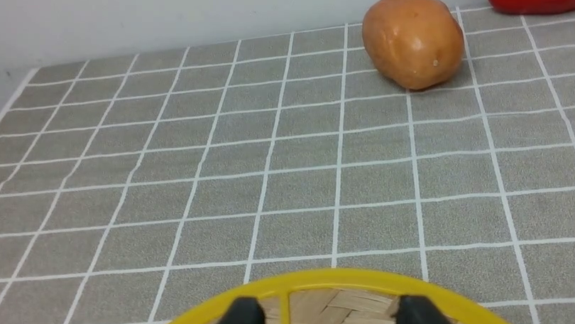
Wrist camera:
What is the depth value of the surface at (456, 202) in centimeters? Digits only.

35.5

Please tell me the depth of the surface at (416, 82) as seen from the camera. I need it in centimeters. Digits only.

44.0

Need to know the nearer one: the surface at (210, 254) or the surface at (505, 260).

surface at (505, 260)

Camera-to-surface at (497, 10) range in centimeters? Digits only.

53.0

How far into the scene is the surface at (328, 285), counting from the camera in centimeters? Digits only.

29.0

